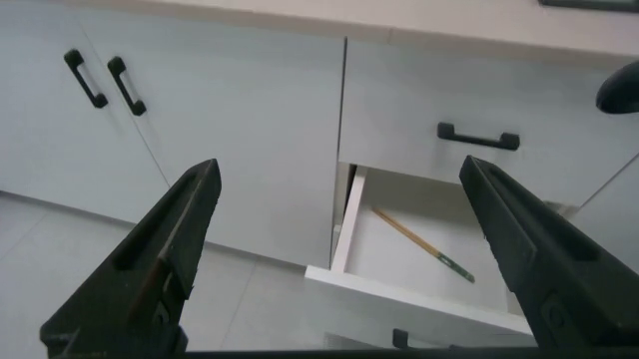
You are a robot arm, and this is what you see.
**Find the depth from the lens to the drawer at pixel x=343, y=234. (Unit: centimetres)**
about 48.1 cm

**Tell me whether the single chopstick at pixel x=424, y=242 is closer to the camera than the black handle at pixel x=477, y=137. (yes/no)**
no

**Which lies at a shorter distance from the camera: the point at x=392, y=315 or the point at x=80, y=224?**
the point at x=392, y=315

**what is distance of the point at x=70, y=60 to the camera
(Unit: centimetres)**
about 50.2 cm

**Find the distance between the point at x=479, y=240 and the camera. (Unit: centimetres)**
about 63.7 cm

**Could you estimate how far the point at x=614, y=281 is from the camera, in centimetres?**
about 7.2 cm

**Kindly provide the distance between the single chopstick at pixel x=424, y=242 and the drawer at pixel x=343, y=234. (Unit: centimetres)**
about 22.8 cm

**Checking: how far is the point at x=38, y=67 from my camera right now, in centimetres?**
about 58.2 cm

